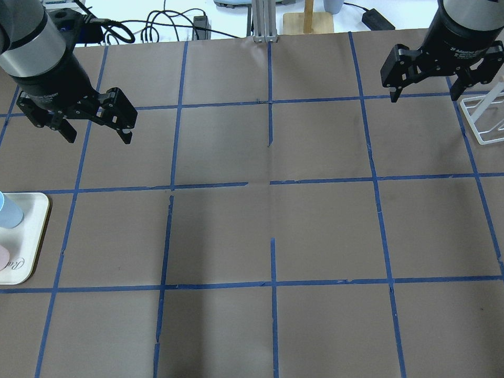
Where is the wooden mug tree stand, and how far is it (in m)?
(308, 22), 1.149 m
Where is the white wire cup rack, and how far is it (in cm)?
(495, 117), 91.5 cm
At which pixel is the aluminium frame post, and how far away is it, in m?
(264, 27), 1.018 m
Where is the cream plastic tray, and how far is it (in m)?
(22, 241), 0.857 m
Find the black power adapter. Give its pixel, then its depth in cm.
(371, 18), 116.0 cm
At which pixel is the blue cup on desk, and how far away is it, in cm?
(333, 7), 117.9 cm
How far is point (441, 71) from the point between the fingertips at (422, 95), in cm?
7.7
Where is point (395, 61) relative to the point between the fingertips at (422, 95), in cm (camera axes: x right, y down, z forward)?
-7.4, -2.4, -8.5
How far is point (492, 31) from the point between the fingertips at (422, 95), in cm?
16.2
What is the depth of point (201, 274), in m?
0.800
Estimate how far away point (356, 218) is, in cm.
83.6
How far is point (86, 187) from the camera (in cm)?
90.5
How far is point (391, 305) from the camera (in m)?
0.754
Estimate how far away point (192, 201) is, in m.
0.873
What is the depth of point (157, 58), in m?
1.066
